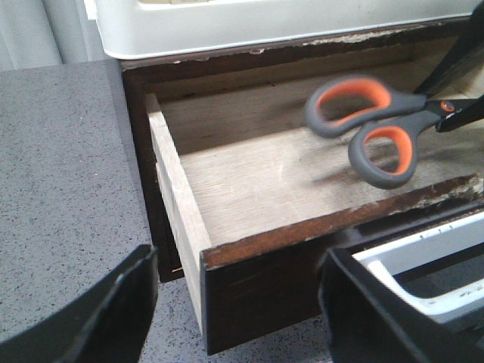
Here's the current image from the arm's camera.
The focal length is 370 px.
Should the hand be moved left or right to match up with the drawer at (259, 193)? right
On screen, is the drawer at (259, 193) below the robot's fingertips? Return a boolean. false
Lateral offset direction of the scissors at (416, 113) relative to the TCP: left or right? right
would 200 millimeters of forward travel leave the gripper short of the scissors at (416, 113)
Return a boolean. false
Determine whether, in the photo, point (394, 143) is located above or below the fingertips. above
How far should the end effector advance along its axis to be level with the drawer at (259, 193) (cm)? 15 centimeters
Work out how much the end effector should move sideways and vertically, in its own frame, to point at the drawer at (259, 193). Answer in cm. 1 centimeter to the right, then 4 centimeters down
